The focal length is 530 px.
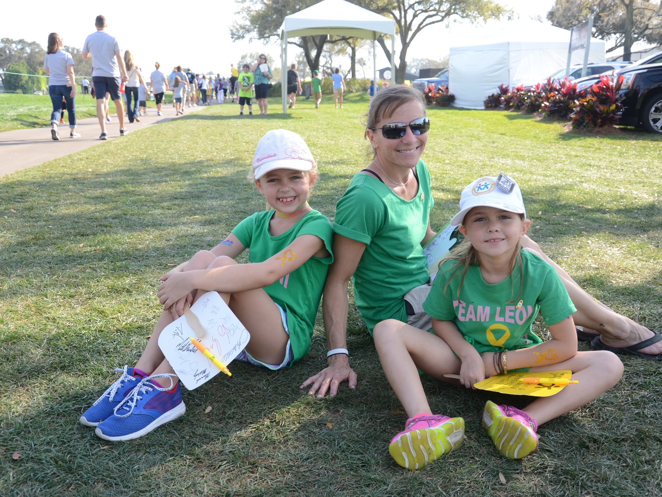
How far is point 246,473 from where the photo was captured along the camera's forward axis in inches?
74.0

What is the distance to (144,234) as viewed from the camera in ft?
15.3

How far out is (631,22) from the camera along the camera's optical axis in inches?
1589

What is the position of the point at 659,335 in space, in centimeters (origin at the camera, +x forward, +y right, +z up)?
(267, 166, -44)

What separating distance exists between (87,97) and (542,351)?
3622cm

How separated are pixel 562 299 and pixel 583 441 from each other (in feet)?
1.77

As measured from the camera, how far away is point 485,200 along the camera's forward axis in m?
2.06

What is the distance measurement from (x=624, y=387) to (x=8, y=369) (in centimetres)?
282

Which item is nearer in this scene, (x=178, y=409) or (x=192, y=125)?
(x=178, y=409)

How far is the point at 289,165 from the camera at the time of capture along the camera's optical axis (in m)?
2.38

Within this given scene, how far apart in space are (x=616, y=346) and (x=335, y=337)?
56.5 inches

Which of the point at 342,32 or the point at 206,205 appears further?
the point at 342,32

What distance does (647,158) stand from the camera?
29.0 ft

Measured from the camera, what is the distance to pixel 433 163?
871cm

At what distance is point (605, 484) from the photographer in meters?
1.77

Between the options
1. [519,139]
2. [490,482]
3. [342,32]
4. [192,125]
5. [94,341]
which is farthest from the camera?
[342,32]

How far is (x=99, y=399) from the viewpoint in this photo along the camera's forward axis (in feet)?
7.10

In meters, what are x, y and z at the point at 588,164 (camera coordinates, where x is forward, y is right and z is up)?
(8.53, 4.17, 1.36)

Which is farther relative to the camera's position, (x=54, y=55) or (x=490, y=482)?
(x=54, y=55)

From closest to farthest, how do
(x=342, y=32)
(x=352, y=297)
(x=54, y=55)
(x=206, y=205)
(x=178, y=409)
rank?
1. (x=178, y=409)
2. (x=352, y=297)
3. (x=206, y=205)
4. (x=54, y=55)
5. (x=342, y=32)

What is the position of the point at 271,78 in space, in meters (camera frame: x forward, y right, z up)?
(19.57, -2.18, 6.26)

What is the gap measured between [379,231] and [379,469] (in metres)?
1.05

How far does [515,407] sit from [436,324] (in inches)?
18.2
